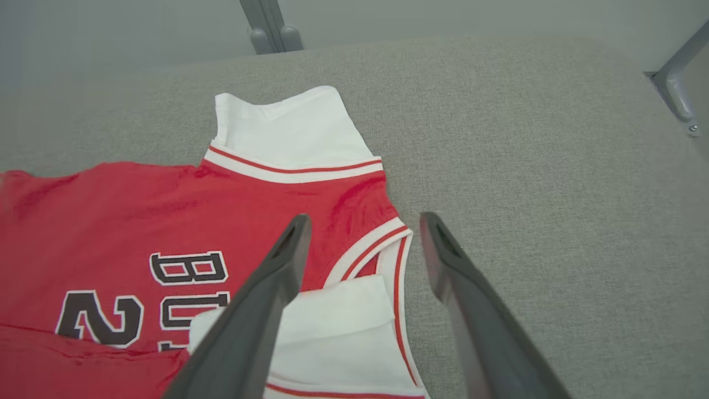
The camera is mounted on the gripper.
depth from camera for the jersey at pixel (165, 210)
The camera is separated from the jersey at pixel (165, 210) by 24.3 cm.

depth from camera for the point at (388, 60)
The camera is separated from the point at (388, 60) by 32.6 cm.

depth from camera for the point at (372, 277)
The camera is separated from the point at (372, 277) by 20.2 cm.

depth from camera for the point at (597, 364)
The camera is separated from the point at (597, 364) by 18.1 cm.

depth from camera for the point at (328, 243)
The camera is separated from the point at (328, 243) by 21.9 cm.

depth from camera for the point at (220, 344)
The camera is separated from the point at (220, 344) by 6.0 cm.

